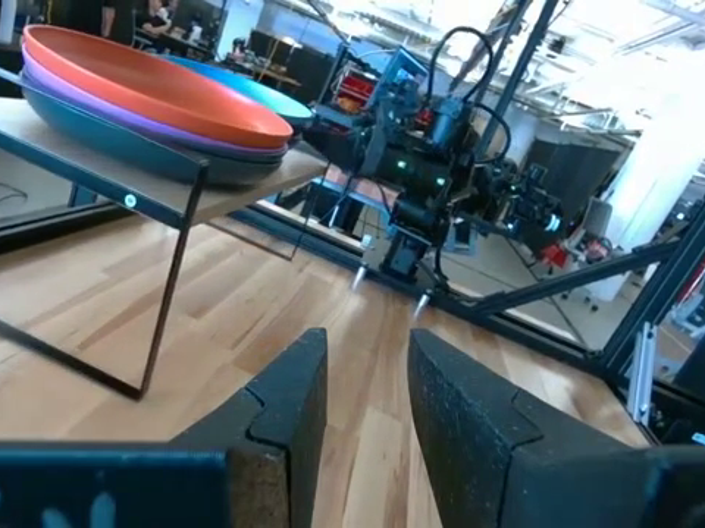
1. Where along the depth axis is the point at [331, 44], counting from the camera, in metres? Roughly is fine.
3.77
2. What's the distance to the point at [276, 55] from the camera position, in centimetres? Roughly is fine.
373
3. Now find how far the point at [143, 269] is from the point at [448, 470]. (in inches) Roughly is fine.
19
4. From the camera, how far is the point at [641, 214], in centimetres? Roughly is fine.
412
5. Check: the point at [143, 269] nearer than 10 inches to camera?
No.
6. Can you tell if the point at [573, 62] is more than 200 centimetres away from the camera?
Yes.
